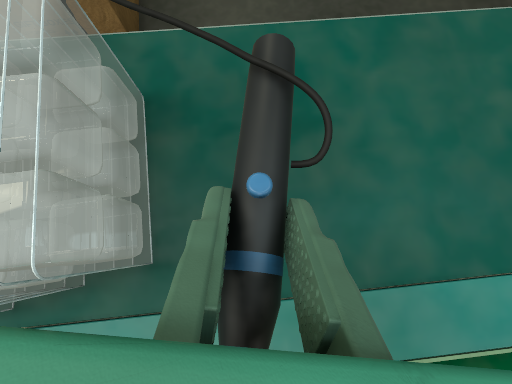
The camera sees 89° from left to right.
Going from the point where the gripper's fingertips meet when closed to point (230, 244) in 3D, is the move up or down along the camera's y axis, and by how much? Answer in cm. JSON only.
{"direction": "down", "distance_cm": 1.9}

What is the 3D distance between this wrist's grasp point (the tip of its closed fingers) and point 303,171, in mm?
125

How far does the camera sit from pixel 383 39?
29.5 centimetres

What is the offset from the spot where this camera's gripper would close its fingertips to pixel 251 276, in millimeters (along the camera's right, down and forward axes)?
(-2, 31, -39)

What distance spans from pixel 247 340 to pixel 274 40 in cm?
15.7

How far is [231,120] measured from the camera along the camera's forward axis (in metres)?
0.270

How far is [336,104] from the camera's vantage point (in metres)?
0.276

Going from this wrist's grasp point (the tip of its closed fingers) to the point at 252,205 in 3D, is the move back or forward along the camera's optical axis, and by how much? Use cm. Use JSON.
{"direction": "back", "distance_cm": 2.8}

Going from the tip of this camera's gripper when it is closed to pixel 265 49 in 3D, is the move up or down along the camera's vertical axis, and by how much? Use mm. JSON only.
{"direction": "up", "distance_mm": 87}

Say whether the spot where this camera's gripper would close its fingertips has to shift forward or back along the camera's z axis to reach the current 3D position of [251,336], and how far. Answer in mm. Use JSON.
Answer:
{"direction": "back", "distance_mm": 44}

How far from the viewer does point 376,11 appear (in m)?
1.216

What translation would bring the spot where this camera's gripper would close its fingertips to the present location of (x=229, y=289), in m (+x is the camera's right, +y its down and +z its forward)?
(-0.011, 0.036, -0.039)

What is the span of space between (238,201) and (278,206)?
19 millimetres

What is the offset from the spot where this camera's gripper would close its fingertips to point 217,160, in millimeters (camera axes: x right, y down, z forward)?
(-38, -35, 114)

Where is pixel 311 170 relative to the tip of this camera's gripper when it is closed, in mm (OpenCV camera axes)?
(55, -25, 114)

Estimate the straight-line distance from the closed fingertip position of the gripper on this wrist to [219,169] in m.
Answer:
0.120

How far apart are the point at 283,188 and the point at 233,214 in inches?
1.08

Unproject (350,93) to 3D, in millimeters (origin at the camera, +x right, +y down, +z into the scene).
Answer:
(101, -105, 279)

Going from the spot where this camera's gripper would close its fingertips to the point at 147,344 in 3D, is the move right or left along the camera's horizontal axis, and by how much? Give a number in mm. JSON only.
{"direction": "left", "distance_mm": 18}

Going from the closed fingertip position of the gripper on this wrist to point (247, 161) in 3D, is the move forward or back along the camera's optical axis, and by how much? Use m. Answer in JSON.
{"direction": "back", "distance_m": 0.018}
